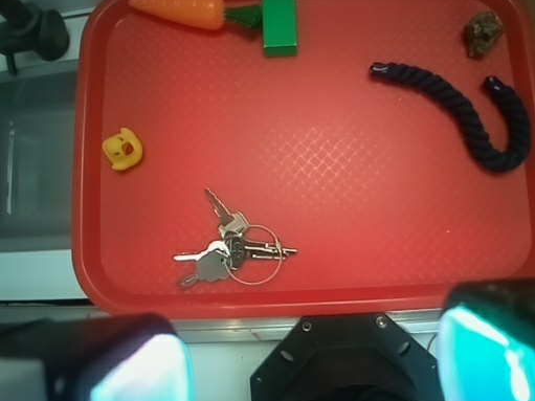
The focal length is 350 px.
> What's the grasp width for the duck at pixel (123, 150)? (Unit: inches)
1.2 inches
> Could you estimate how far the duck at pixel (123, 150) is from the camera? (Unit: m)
0.280 meters
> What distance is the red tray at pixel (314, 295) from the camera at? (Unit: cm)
27.8 centimeters
